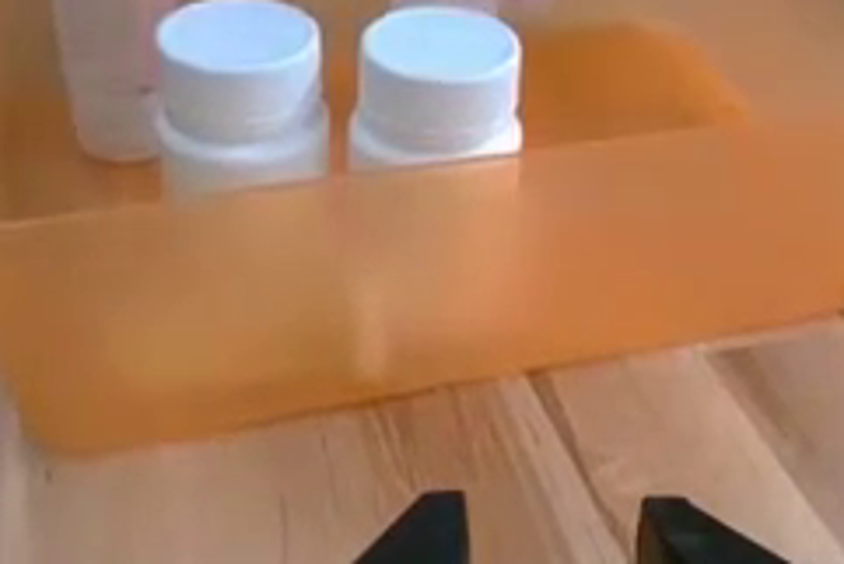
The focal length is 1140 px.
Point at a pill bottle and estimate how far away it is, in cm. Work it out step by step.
Location: (243, 124)
Edges: (159, 100), (320, 85)
Span in pixels = sqrt((320 - 159)^2 + (100 - 85)^2) = 162 px
True span: about 3.5 cm
Distance from the camera = focal length * true span / span in pixels = 1140 * 3.5 / 162 = 24.6 cm
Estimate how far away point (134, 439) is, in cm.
24.9
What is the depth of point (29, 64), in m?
0.350
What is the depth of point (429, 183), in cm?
22.1
